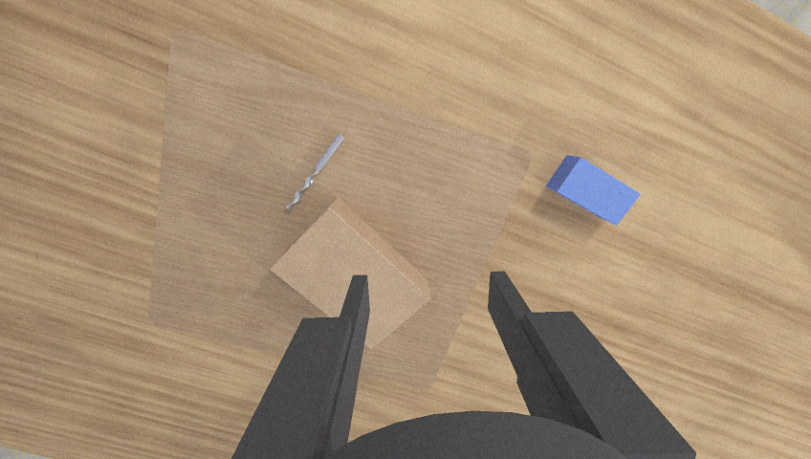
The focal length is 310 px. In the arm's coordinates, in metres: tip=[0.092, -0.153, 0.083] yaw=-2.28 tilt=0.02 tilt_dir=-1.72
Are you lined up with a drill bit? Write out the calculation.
Drill bit: at (317, 168)
Where the gripper would land: (417, 231)
Offset right in the picture ≈ -0.071 m
Offset up in the picture ≈ 0.051 m
Picture right, in the arm's axes = (cos(yaw), sin(yaw)) = (cos(-2.28), sin(-2.28)) = (-0.651, -0.759)
Picture up, in the arm's axes = (-sin(yaw), cos(yaw)) = (0.759, -0.651)
Move = offset right · picture right + offset up · picture up = -0.071 · (-0.651, -0.759) + 0.051 · (0.759, -0.651) = (0.085, 0.021) m
Goal = tip + move = (0.092, -0.153) + (0.085, 0.021) = (0.177, -0.132) m
Distance to move = √(0.085² + 0.021²) = 0.088 m
Lined up (within 0.02 m)? 0.088 ≥ 0.02, so no
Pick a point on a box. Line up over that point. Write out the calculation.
Box: at (346, 256)
Where the gripper would land: (417, 231)
Offset right in the picture ≈ -0.051 m
Offset up in the picture ≈ -0.005 m
Picture right, in the arm's axes = (cos(yaw), sin(yaw)) = (cos(-2.28), sin(-2.28)) = (-0.651, -0.759)
Picture up, in the arm's axes = (-sin(yaw), cos(yaw)) = (0.759, -0.651)
Move = offset right · picture right + offset up · picture up = -0.051 · (-0.651, -0.759) + (-0.005) · (0.759, -0.651) = (0.029, 0.042) m
Goal = tip + move = (0.092, -0.153) + (0.029, 0.042) = (0.121, -0.111) m
Distance to move = √(0.029² + 0.042²) = 0.051 m
Lined up to begin with (within 0.02 m)? 0.051 ≥ 0.02, so no
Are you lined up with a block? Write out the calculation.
Block: at (592, 189)
Where the gripper would land: (417, 231)
Offset right in the picture ≈ 0.121 m
Offset up in the picture ≈ 0.034 m
Picture right, in the arm's axes = (cos(yaw), sin(yaw)) = (cos(-2.28), sin(-2.28)) = (-0.651, -0.759)
Picture up, in the arm's axes = (-sin(yaw), cos(yaw)) = (0.759, -0.651)
Move = offset right · picture right + offset up · picture up = 0.121 · (-0.651, -0.759) + 0.034 · (0.759, -0.651) = (-0.053, -0.114) m
Goal = tip + move = (0.092, -0.153) + (-0.053, -0.114) = (0.039, -0.267) m
Distance to move = √((-0.053)² + (-0.114)²) = 0.126 m
Lined up (within 0.02 m)? 0.126 ≥ 0.02, so no
